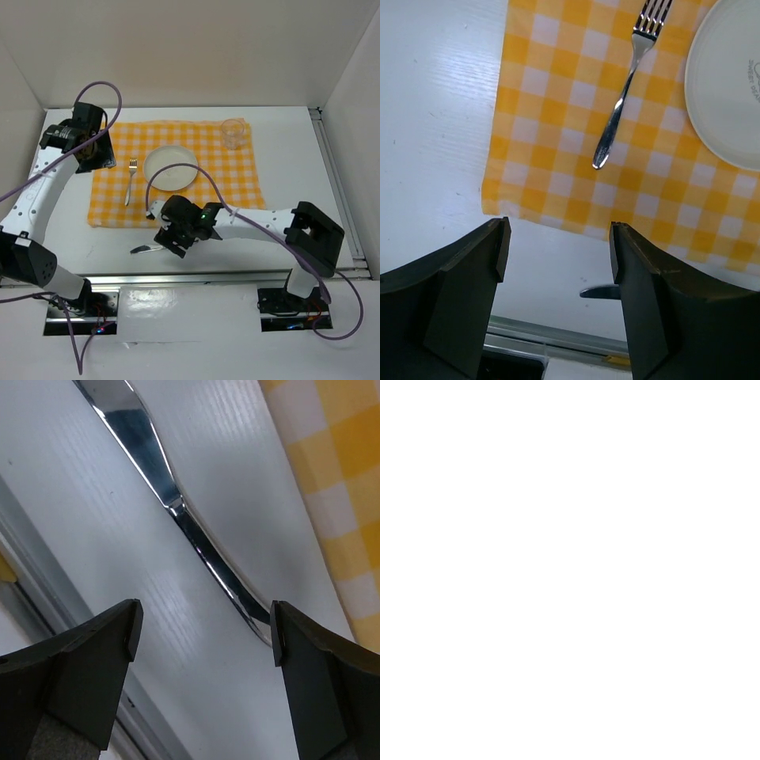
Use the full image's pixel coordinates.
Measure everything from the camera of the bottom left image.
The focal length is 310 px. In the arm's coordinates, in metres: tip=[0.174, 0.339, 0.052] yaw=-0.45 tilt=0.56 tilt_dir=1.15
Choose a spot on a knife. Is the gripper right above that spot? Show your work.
Knife: pixel (142, 451)
Spot straight below the gripper: (208, 579)
Gap right in the image ≈ -0.033 m
Gap up in the image ≈ 0.072 m
Image right, in the arm's axes = (cos(yaw), sin(yaw)) = (cos(-0.45), sin(-0.45)) = (0.900, -0.435)
Image up, in the arm's axes = (-sin(yaw), cos(yaw)) = (0.435, 0.900)
Move = gap right * image right + gap up * image up = -0.033 * (0.900, -0.435) + 0.072 * (0.435, 0.900) = (0.002, 0.079) m
Target = tip + move = (0.174, 0.339) + (0.002, 0.079) = (0.176, 0.418) m
Length of the move = sqrt(0.002^2 + 0.079^2) = 0.079 m
Lined up (within 0.02 m)? 0.079 >= 0.02, so no
